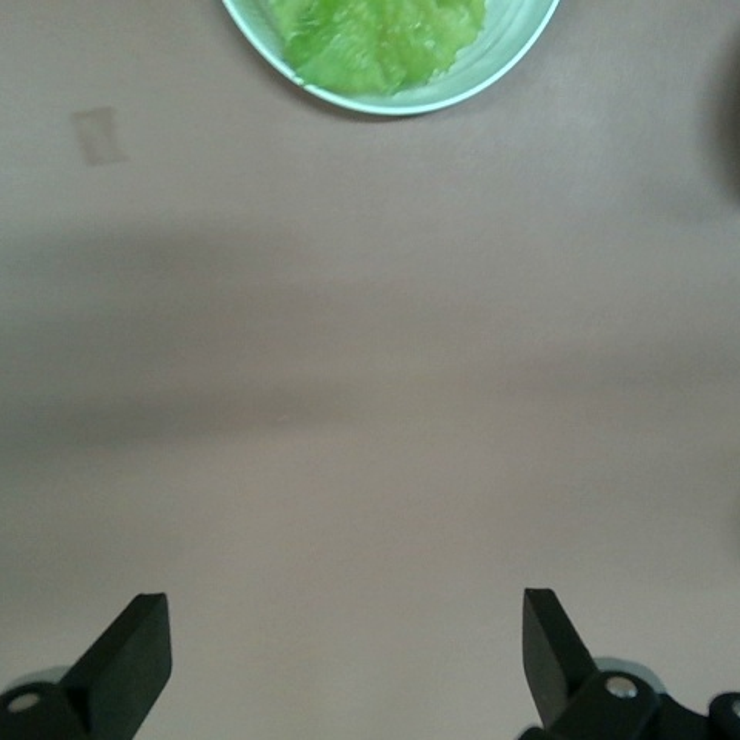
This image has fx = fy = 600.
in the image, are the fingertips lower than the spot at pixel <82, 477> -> Yes.
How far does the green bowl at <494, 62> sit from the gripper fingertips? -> Roughly 0.300 m.
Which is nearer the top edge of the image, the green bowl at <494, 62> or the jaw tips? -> The green bowl at <494, 62>.
